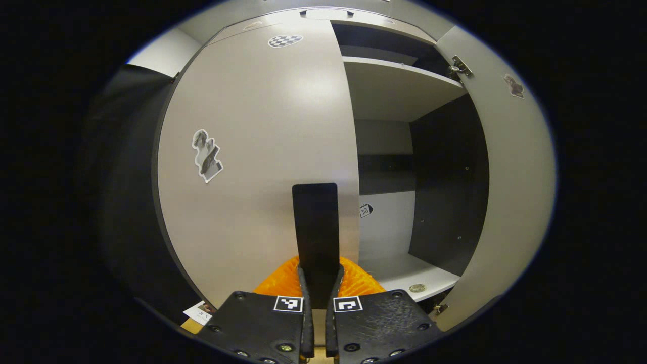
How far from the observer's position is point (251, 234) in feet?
0.473

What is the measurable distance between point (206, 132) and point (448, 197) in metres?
0.447

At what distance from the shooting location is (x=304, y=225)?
112 millimetres

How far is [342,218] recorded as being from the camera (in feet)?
0.488

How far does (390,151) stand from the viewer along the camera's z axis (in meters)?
0.435

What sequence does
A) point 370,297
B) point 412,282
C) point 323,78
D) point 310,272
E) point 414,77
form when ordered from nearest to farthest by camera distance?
point 370,297
point 310,272
point 323,78
point 414,77
point 412,282

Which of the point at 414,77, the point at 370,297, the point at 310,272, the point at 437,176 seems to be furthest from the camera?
the point at 437,176

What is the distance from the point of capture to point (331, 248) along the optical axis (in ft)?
0.368

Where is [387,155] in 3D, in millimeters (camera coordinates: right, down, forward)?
(190, -95, 437)

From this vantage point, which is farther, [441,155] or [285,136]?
[441,155]

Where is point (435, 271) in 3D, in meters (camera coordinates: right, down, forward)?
(0.270, 0.234, 0.256)

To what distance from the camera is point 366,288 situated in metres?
0.079

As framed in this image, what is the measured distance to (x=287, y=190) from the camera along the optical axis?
5.67 inches

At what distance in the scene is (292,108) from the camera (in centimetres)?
14.0

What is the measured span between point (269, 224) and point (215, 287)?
15.8cm

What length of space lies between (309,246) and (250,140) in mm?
120

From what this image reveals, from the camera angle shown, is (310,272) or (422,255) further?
(422,255)

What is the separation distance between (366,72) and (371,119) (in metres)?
0.228

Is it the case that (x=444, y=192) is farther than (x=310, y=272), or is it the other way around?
(x=444, y=192)

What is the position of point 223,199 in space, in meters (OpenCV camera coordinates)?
(-0.100, 0.018, 0.140)

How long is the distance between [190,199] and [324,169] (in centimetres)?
15.5

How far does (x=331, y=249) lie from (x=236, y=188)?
0.107 metres

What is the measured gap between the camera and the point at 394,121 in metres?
0.418
